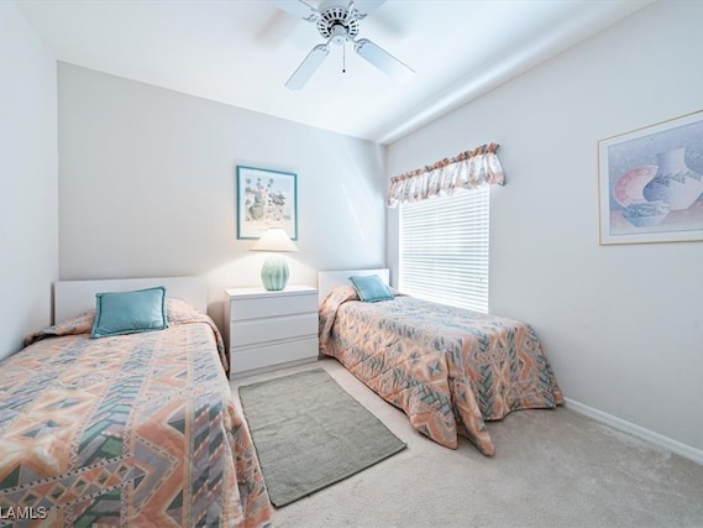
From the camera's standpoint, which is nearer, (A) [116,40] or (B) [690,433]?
(B) [690,433]

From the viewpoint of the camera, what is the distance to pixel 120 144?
243 centimetres

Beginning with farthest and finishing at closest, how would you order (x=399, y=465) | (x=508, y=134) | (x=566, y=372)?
(x=508, y=134) > (x=566, y=372) > (x=399, y=465)

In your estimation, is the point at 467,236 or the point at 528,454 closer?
the point at 528,454

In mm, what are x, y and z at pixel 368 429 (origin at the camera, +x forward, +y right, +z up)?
(1753, 112, -1039)

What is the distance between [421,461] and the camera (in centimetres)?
149

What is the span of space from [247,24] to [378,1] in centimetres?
92

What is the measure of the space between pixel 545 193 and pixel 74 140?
12.3 feet

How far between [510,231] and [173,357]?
2570 millimetres

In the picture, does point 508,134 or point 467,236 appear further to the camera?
point 467,236

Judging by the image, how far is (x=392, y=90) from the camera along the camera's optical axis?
256cm

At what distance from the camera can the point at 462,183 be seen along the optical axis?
2.64 m

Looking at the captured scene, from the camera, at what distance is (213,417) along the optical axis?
3.29 feet

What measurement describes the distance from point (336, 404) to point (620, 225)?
2.22 m

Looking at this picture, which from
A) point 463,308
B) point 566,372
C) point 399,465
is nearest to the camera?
point 399,465

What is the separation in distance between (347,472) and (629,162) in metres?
2.42

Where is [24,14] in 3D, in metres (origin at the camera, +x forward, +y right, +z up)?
(1.79, -2.04, 1.56)

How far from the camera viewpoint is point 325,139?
3363 mm

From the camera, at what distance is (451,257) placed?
296cm

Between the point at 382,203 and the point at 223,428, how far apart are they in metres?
3.28

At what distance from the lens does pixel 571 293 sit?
1970 millimetres

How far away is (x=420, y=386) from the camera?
1788mm

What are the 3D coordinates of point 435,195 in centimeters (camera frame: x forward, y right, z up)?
(297, 90, 72)
